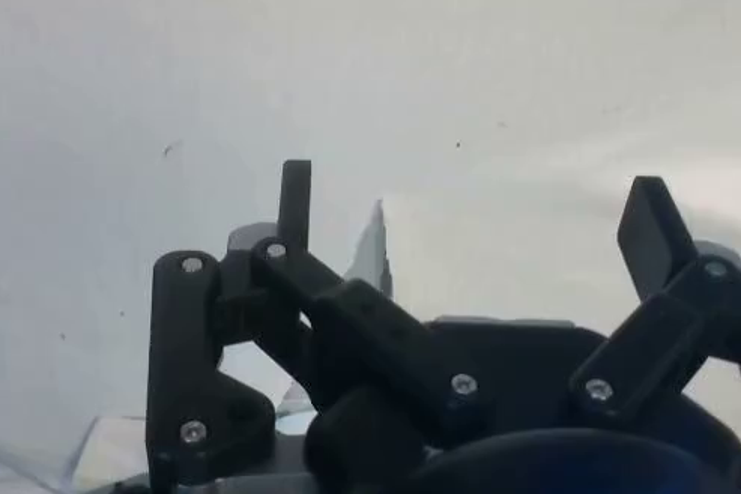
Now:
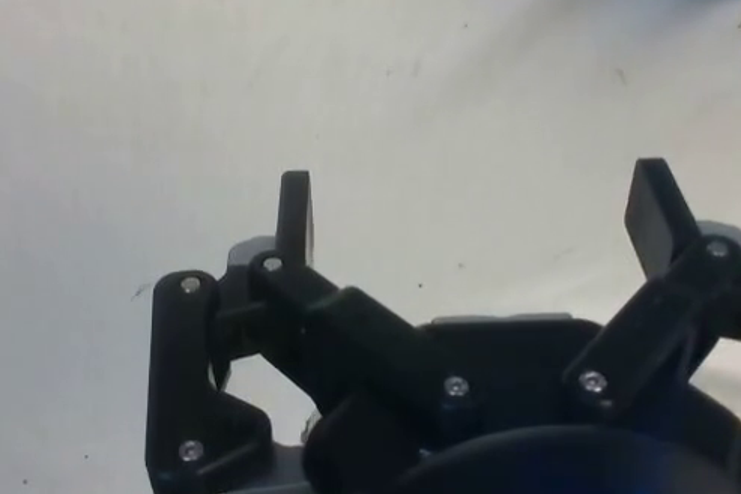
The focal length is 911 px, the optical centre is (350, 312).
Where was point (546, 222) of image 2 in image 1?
[596, 77]
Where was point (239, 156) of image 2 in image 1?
[269, 4]
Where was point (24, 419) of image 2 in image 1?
[58, 276]
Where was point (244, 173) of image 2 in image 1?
[274, 23]
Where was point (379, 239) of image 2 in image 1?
[417, 95]
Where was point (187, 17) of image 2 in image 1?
out of view
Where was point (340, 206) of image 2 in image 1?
[376, 59]
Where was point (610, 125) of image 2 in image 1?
out of view
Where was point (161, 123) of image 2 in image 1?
out of view
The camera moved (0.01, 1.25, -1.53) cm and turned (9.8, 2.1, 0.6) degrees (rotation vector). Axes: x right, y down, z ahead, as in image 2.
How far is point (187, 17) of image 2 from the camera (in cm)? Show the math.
In image 1: out of view, so can't triangulate
Depth by eye ≈ 54.1 cm
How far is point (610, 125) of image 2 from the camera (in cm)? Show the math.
In image 1: out of view, so can't triangulate
Depth by eye ≈ 60.5 cm
